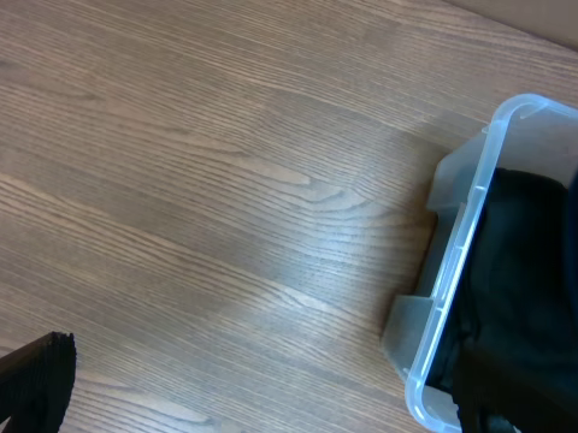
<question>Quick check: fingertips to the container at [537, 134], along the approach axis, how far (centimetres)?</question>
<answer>27.2</answer>
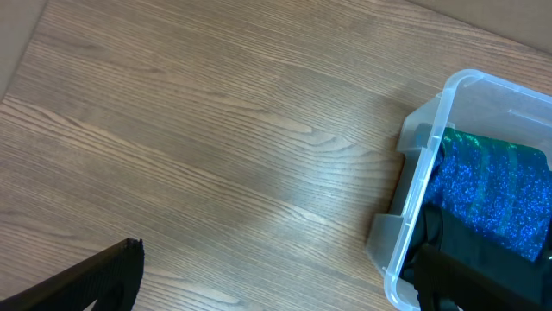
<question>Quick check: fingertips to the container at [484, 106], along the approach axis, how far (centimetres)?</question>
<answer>27.9</answer>
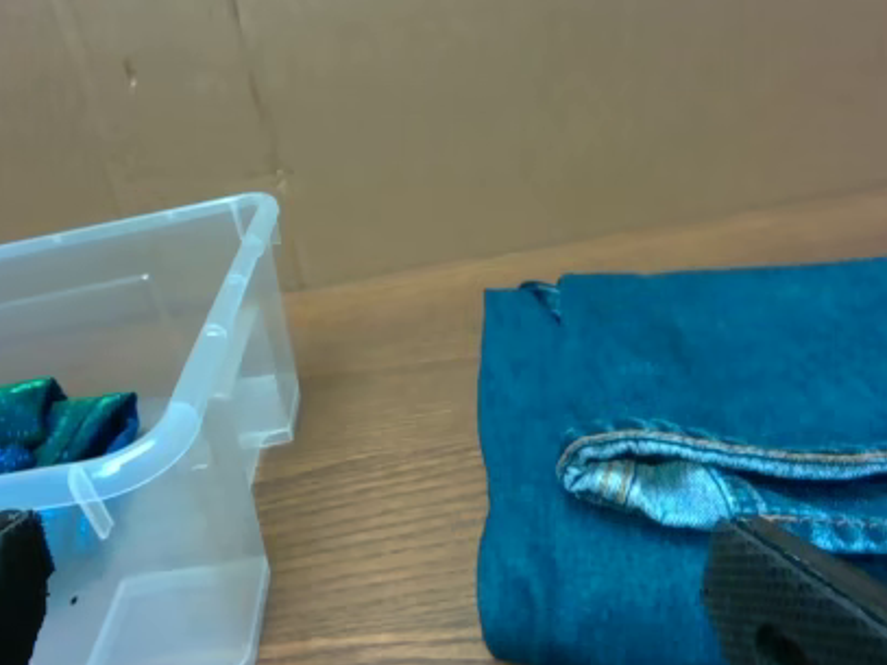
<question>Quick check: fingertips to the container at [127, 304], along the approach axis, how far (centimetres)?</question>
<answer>35.9</answer>
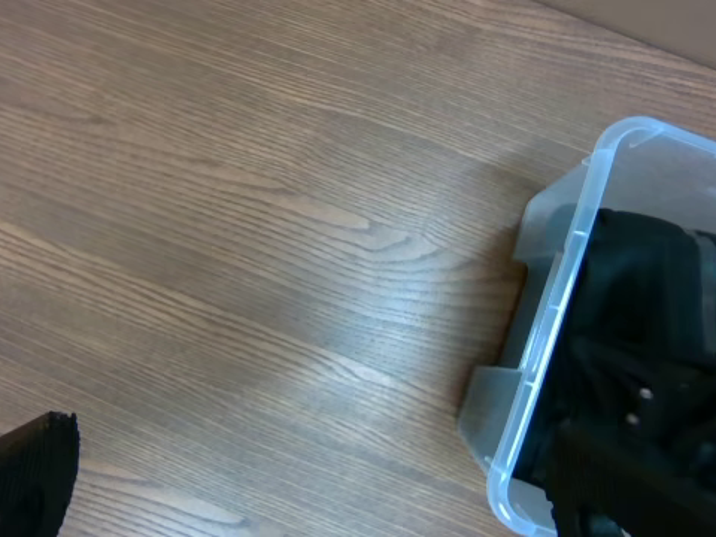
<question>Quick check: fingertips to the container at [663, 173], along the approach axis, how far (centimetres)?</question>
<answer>27.5</answer>
